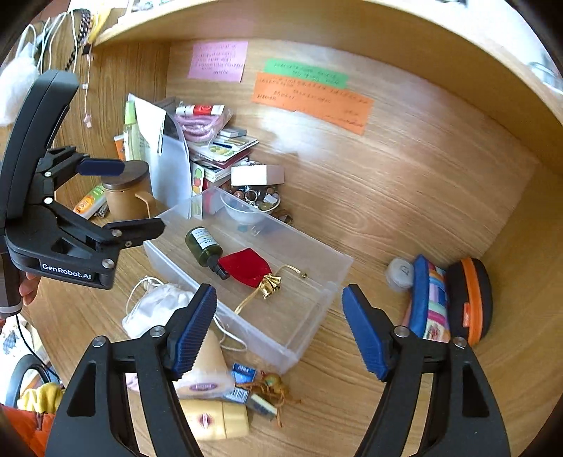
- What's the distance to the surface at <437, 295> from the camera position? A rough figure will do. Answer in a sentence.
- From the look of it, the surface at <437, 295> is 26 centimetres from the camera.
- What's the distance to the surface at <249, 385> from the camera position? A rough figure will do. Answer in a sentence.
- From the look of it, the surface at <249, 385> is 20 centimetres from the camera.
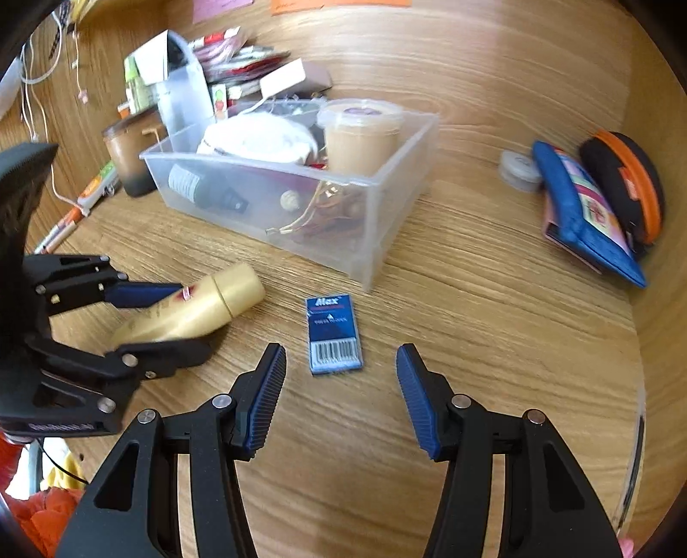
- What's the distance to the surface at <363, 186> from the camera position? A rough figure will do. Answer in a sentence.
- From the look of it, the surface at <363, 186> is 11 centimetres from the camera.
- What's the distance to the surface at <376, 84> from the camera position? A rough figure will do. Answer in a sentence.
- From the look of it, the surface at <376, 84> is 29 centimetres from the camera.
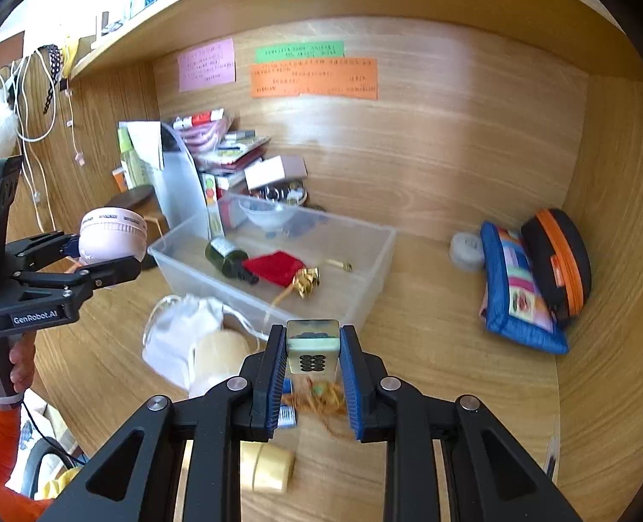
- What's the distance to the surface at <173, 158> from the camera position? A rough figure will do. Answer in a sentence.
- From the look of it, the surface at <173, 158> is 34 centimetres from the camera.
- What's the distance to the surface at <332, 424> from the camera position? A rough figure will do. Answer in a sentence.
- From the look of it, the surface at <332, 424> is 20 centimetres from the camera.
